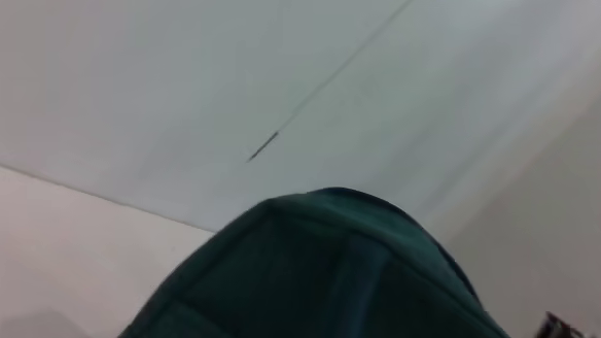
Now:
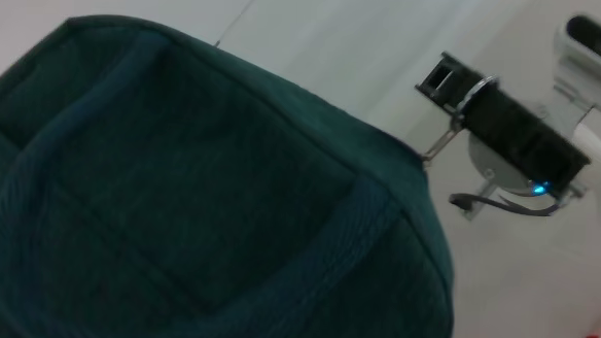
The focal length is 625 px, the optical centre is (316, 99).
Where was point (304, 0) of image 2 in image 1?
[367, 95]
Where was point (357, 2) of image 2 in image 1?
[419, 101]
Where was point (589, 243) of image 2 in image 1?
out of view
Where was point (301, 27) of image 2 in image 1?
[360, 122]
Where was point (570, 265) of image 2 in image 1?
out of view
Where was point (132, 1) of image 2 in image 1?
[198, 83]
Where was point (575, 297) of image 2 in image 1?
out of view
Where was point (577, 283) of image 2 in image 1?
out of view
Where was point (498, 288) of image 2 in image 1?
out of view
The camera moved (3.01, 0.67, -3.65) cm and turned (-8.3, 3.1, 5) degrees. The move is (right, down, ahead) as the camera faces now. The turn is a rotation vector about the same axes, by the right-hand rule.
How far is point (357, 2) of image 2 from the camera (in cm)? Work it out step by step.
In image 1: (419, 101)
Lens distortion: small
Corrected for the turn = (419, 101) rotated by (8.3, -3.1, -5) degrees = (381, 3)
Shift in x = 381 - 357 = 24 px
Pixels from centre = 381 - 316 = 65 px
Depth = (focal length · move right - pixels from centre · move ahead) / shift = (625 · 3.01 - 65 · (-3.65)) / 24 = (1881.25 - (-237.25)) / 24 = 2118.5 / 24 = 88.3 cm
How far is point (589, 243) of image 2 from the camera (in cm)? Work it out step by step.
In image 1: out of view, so can't triangulate
Depth by eye ≈ 157.5 cm
